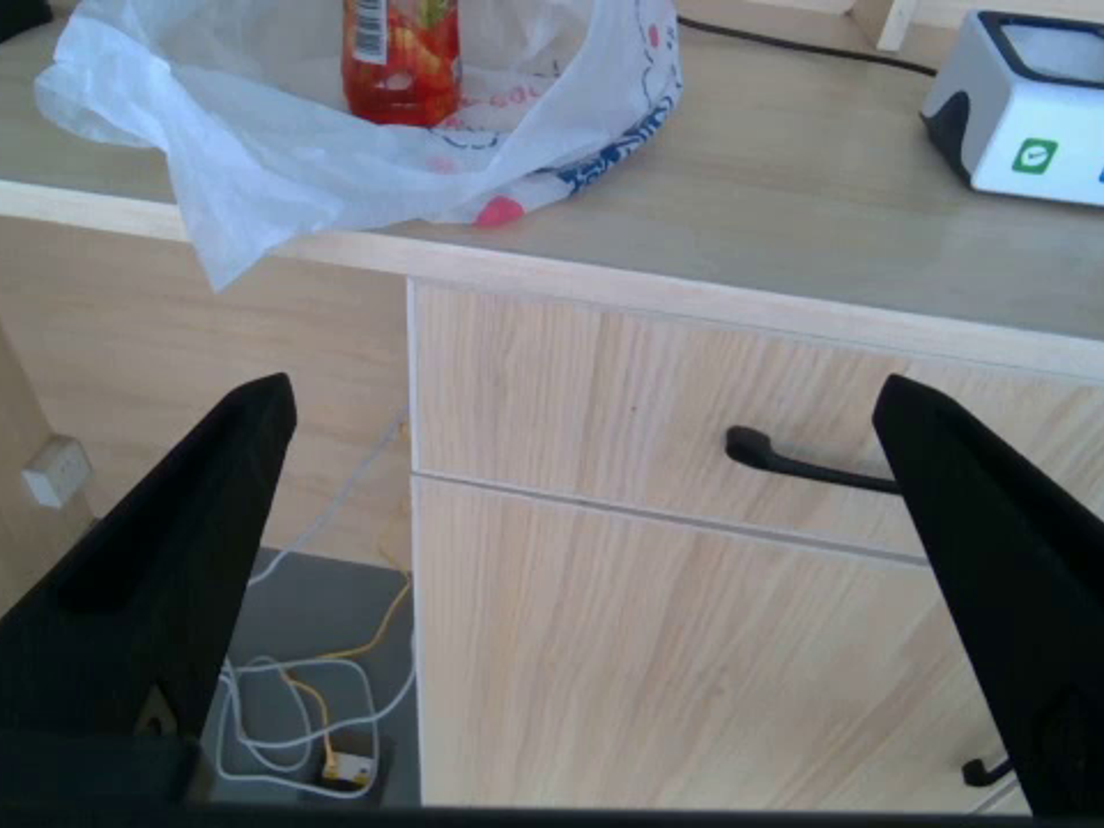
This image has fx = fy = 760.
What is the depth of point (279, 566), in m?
1.240
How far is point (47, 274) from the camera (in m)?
0.952
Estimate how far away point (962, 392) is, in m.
0.329
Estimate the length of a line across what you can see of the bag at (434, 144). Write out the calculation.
Real span ≈ 22.8 cm
Edge pixels: (118, 144), (642, 144)
Span in pixels = 642 − 118 = 524 px
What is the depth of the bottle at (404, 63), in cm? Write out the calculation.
Real span ≈ 5.8 cm
Edge pixels: (343, 63), (458, 63)
Span in pixels = 458 − 343 = 115 px
Depth = focal length × real span ÷ span in pixels = 760 × 5.8 ÷ 115 = 38.3 cm
